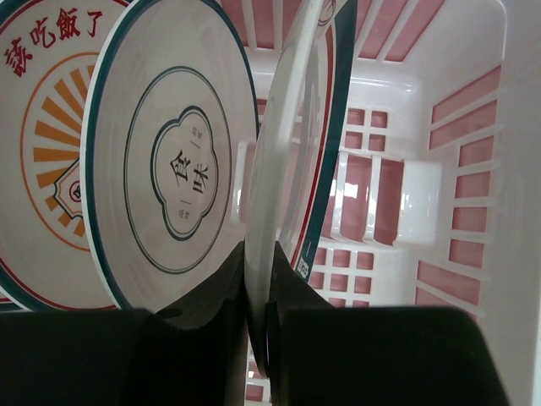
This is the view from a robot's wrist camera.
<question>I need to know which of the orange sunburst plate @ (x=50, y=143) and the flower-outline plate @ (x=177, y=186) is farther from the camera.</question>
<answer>the flower-outline plate</answer>
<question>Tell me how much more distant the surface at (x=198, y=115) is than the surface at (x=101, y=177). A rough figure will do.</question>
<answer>approximately 0.09 m</answer>
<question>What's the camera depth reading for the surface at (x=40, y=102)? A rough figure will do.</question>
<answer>approximately 0.15 m</answer>
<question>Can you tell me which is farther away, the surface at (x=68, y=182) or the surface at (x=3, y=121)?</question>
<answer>the surface at (x=68, y=182)</answer>
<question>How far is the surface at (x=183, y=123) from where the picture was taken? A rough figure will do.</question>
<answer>approximately 0.18 m</answer>
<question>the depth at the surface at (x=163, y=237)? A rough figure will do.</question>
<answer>approximately 0.17 m</answer>
